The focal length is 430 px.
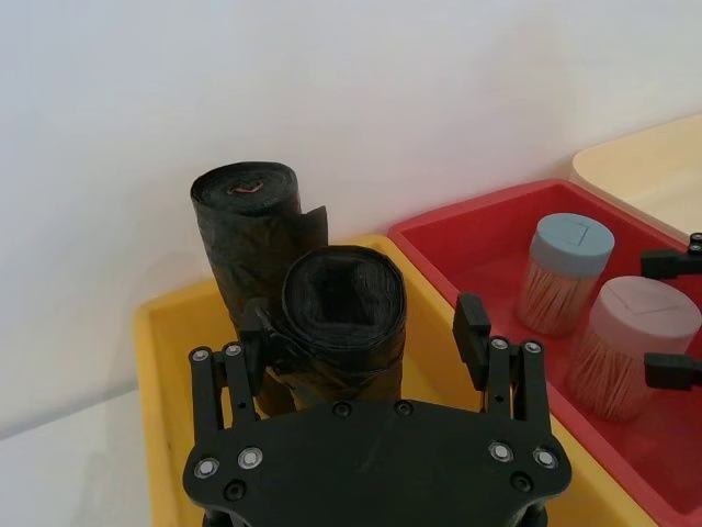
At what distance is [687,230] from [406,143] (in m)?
0.335

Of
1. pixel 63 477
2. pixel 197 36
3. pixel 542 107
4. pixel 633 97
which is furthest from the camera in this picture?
pixel 633 97

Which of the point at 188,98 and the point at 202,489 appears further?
the point at 188,98

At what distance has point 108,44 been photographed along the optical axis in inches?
7.74

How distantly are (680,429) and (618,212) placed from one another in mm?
163

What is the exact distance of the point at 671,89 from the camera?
1.425 ft

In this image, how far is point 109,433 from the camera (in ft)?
0.945

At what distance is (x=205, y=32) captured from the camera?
8.38 inches

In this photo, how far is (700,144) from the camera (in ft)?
1.601

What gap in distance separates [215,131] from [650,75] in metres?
0.411

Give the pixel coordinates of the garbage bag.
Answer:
[342, 302]

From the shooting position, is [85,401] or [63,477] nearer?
[63,477]

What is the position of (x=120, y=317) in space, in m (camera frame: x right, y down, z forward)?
(-0.151, 0.034, 0.281)

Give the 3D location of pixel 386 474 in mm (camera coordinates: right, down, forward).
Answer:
(9, 50, 102)

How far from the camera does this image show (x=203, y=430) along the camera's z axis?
0.125 meters

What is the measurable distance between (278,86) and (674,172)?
48.1 centimetres

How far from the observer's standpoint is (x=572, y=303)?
30.9 centimetres

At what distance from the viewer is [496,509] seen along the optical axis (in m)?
0.093
